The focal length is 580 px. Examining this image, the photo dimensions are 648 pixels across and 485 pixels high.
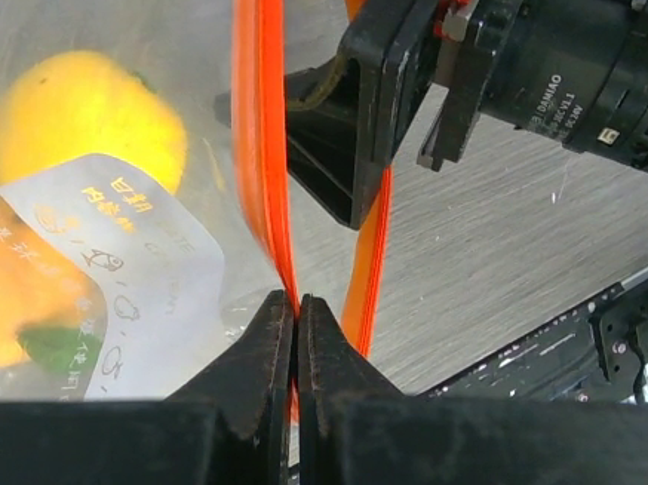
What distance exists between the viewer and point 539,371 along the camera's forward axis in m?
0.481

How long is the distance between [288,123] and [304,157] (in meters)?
0.017

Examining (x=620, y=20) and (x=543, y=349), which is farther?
(x=543, y=349)

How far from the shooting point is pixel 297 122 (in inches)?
8.38

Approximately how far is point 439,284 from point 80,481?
406 millimetres

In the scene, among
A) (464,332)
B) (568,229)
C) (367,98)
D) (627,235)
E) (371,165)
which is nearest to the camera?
(367,98)

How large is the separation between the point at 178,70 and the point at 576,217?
1.081ft

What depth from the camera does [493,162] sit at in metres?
0.428

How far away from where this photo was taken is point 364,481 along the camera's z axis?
0.032 meters

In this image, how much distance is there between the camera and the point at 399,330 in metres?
0.416

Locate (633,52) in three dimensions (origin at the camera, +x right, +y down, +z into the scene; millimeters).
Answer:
(89, -55, 169)

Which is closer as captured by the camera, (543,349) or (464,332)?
(464,332)

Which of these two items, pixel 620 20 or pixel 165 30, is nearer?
pixel 620 20

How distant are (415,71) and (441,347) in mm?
308

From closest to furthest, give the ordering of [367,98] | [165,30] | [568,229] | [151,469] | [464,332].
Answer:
[151,469]
[367,98]
[165,30]
[464,332]
[568,229]

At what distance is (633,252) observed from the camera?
0.509 m

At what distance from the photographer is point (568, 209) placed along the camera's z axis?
468 millimetres

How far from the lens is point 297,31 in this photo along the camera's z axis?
0.349 meters

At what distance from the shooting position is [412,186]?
1.319ft

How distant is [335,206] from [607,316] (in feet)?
1.178

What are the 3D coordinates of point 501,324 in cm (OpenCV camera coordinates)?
(13.8, 6.3, 45.7)

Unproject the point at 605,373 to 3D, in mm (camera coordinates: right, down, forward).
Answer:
(243, 112, 509)

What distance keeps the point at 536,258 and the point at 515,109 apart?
0.964 ft
